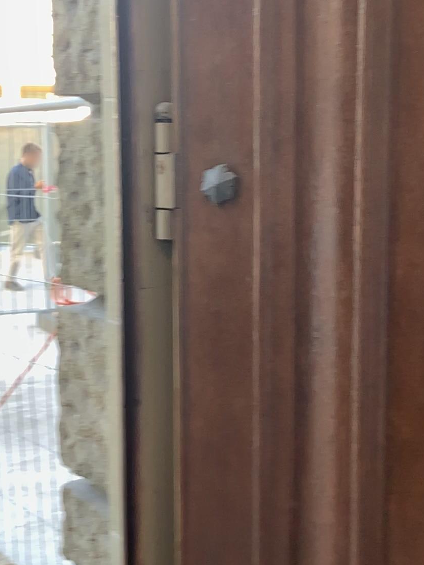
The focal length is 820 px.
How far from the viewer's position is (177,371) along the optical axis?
1374mm

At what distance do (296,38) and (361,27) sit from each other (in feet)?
0.38

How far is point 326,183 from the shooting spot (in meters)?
1.21

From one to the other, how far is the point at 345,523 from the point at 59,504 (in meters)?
1.22

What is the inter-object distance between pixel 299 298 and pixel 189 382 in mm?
239

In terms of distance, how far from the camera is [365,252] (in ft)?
3.91

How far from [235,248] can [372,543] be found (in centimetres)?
50

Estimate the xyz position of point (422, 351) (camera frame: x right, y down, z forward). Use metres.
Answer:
(0.31, 0.10, 1.20)

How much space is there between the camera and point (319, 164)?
1221 mm

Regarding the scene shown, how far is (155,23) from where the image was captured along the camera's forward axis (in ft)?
4.35

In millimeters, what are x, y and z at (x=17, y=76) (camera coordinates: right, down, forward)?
(-710, -749, 2953)

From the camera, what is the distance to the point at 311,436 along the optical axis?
1.30m

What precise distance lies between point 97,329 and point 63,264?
22 cm

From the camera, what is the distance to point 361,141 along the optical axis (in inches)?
45.8

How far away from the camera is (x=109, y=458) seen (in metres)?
2.08

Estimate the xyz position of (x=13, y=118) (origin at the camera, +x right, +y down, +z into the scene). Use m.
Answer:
(-0.70, -0.58, 2.87)

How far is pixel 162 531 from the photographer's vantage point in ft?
4.83

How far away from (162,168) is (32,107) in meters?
1.66
